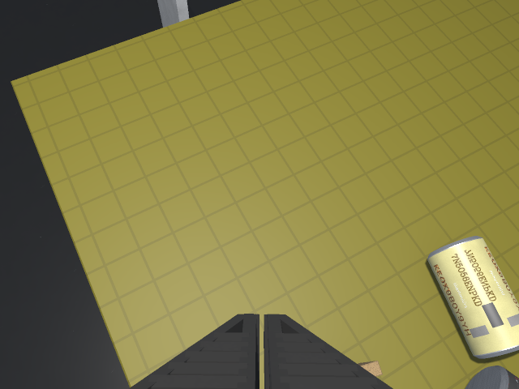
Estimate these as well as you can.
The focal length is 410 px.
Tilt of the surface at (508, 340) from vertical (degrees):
70
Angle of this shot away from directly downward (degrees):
24
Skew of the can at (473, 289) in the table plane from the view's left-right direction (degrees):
73
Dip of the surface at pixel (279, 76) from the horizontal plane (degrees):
0
